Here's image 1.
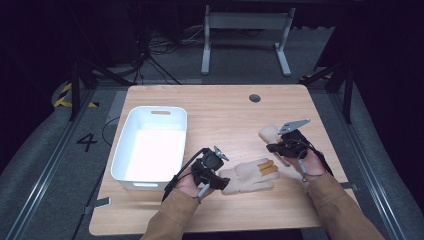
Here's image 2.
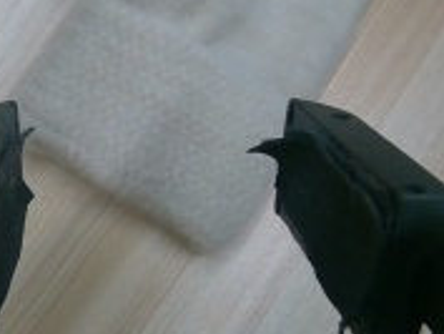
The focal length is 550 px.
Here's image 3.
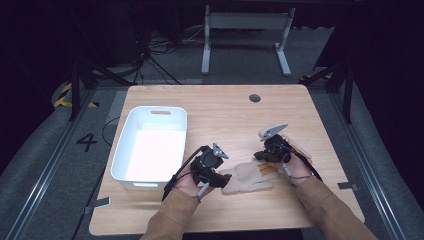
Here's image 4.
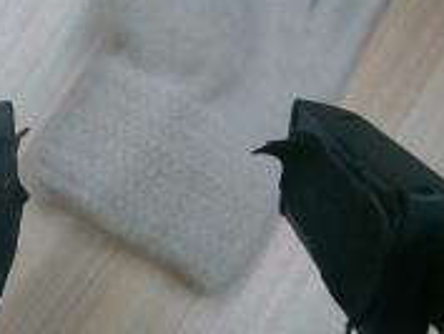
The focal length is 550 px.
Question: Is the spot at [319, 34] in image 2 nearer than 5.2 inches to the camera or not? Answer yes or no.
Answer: no

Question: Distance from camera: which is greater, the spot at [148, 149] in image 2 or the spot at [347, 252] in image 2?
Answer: the spot at [148, 149] in image 2

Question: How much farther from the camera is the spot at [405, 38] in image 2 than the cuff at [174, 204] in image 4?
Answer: 1.2 inches

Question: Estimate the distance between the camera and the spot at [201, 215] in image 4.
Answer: about 6.9 inches

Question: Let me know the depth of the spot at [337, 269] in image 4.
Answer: about 3.8 inches

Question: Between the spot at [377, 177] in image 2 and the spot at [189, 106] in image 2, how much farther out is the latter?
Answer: about 2.9 inches

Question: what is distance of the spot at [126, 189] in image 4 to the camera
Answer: about 6.7 inches

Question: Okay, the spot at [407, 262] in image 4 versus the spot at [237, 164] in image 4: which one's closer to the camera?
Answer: the spot at [407, 262] in image 4

